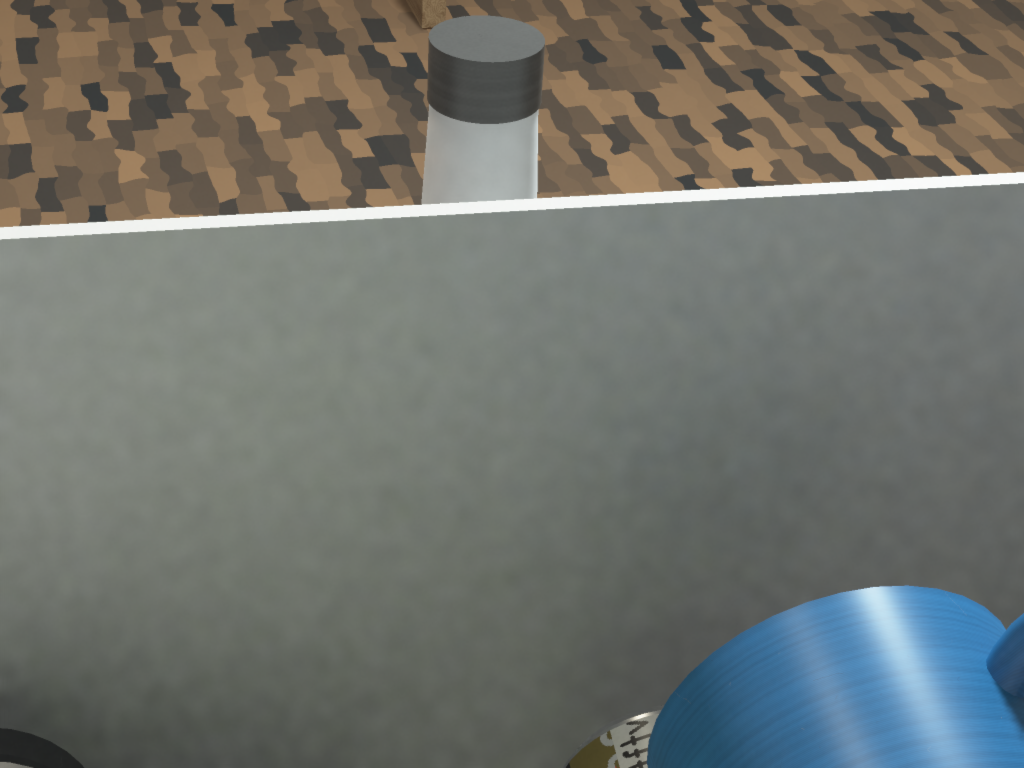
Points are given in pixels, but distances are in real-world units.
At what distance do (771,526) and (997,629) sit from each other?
0.110 m

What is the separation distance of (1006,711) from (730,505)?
0.133 metres

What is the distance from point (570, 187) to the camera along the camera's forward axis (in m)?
2.207

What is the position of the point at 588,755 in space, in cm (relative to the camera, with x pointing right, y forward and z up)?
(1.9, 44.2, -9.1)

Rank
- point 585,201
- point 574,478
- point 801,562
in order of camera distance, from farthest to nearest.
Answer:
point 801,562 → point 574,478 → point 585,201

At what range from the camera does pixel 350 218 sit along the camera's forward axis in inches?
15.89

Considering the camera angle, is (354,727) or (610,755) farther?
(354,727)

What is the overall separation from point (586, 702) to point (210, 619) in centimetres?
11.1

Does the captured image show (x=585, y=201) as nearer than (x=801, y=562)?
Yes

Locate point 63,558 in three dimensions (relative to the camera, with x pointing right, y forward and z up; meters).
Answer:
(-0.109, 0.439, -0.042)

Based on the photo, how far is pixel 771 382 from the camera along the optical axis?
1.488ft

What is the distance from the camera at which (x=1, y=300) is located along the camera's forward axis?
0.396 metres

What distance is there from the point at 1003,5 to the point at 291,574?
2541 mm

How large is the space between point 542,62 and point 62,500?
0.163m

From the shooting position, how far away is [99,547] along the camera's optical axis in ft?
1.441

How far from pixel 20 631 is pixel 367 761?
0.105 meters

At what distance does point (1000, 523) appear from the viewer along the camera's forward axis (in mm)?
498

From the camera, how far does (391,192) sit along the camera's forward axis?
2172 millimetres

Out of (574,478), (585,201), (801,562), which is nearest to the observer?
(585,201)

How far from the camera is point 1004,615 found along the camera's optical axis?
51.9 centimetres

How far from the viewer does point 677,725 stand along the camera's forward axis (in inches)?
14.68

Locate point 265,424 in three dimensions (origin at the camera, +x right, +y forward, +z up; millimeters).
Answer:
(-59, 429, -10)
